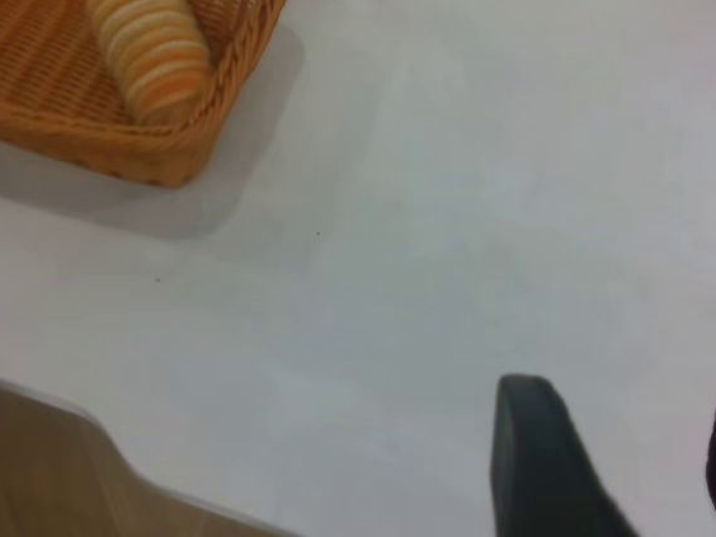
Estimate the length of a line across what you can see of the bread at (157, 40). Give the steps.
True size ≈ 6.5 cm
Edge pixels: (105, 66), (196, 21)
Size in the image = √((196 − 105)² + (66 − 21)²) = 102 px
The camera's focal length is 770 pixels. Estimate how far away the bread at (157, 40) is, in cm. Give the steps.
Distance from the camera = focal length × true size / size in the image = 770 × 6.5 / 102 = 49.1 cm
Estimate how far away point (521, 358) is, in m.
0.457
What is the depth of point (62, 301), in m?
0.451
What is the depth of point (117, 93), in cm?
52.0
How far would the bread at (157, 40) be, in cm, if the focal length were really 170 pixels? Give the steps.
Distance from the camera = focal length × true size / size in the image = 170 × 6.5 / 102 = 10.8 cm
